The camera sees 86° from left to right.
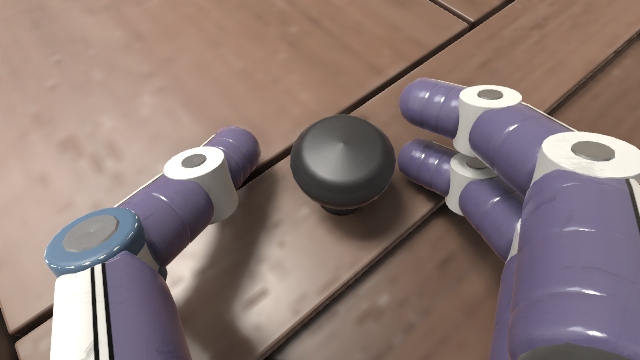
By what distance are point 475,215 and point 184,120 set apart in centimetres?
12.5

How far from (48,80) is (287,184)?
13.6 cm

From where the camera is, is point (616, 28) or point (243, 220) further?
point (616, 28)

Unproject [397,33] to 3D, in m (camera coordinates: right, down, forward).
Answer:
(0.040, -0.075, 0.177)

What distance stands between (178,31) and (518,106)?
6.70 inches

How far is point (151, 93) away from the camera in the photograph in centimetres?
16.4

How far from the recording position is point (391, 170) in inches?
4.24

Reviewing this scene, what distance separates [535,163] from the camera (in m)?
0.076

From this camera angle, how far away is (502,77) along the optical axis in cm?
16.0

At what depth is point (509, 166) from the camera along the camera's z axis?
8.1 centimetres

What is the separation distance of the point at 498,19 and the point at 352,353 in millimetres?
176

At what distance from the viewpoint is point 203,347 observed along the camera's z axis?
110 mm

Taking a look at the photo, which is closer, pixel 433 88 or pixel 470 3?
pixel 433 88

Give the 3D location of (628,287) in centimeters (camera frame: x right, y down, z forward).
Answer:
(3.9, 1.4, 4.4)

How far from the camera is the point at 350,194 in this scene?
4.04 inches

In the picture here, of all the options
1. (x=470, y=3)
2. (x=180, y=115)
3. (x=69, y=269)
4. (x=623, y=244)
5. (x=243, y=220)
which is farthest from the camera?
(x=470, y=3)

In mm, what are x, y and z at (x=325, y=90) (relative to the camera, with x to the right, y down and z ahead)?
(3, -42, 160)

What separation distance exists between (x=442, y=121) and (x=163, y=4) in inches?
6.96

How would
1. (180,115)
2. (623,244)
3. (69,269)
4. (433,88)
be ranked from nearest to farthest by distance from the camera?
(623,244) → (69,269) → (433,88) → (180,115)

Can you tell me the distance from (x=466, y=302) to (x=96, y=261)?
11.2 cm

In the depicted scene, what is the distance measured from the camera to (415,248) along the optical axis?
13.1cm

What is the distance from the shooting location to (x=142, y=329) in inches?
2.36

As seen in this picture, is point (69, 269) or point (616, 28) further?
point (616, 28)
